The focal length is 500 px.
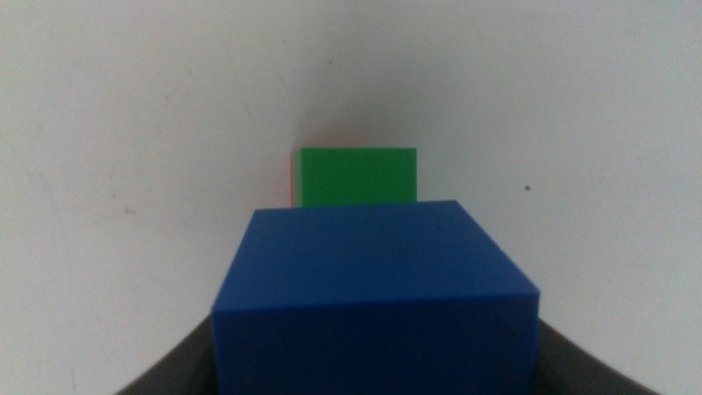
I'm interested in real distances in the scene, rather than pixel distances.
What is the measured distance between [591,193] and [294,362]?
300 millimetres

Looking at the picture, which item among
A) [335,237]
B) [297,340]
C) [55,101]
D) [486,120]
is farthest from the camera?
[486,120]

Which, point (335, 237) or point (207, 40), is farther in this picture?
point (207, 40)

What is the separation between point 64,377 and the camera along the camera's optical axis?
28.0 centimetres

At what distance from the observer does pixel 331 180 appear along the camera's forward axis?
0.203 m

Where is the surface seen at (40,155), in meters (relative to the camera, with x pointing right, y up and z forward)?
(-0.168, 0.023, 0.271)

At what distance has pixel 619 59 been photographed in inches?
12.94

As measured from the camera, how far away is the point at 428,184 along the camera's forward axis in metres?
0.310

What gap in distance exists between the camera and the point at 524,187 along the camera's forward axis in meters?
0.321

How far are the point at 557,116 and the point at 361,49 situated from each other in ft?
0.443

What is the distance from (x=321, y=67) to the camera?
0.966ft

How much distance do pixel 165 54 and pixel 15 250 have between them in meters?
0.135

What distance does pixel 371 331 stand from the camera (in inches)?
3.35

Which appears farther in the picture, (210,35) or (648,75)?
(648,75)

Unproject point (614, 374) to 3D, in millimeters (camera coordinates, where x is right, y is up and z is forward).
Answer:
(41, -28, 78)

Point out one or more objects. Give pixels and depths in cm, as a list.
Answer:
- blue cube (372,296): 8.7 cm

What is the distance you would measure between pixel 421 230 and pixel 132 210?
8.24 inches

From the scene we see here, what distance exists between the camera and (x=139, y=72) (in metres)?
0.276
